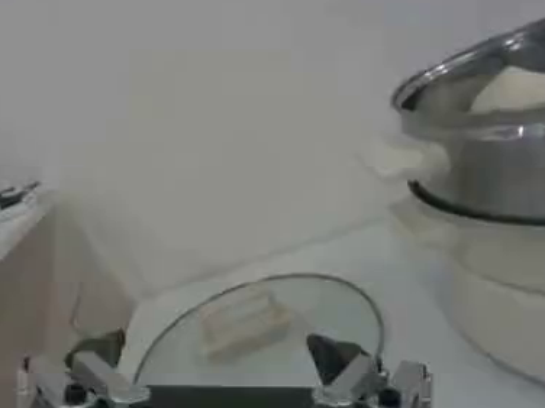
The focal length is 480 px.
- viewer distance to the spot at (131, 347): 0.622 m
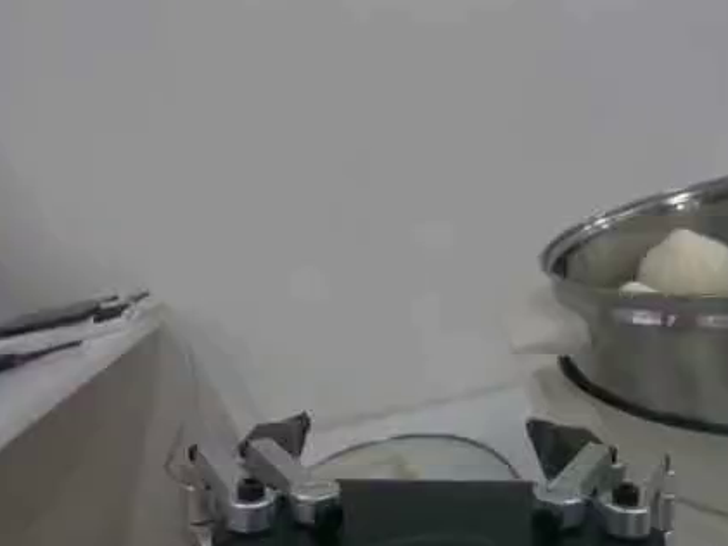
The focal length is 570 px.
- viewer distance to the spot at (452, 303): 0.688 m
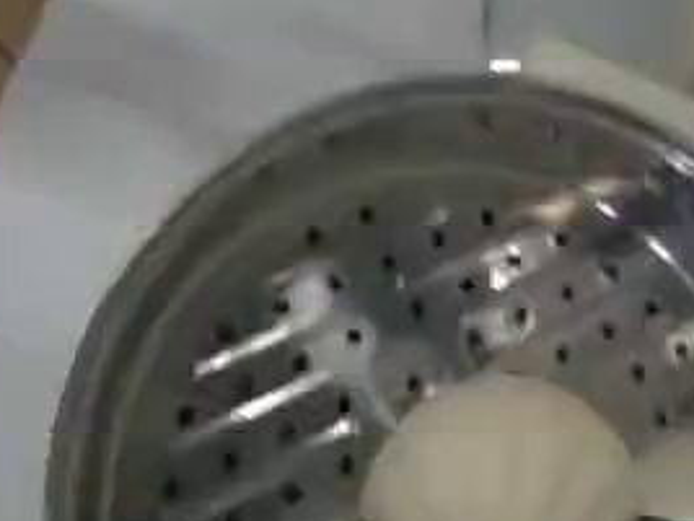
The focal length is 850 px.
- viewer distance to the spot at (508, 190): 0.373 m
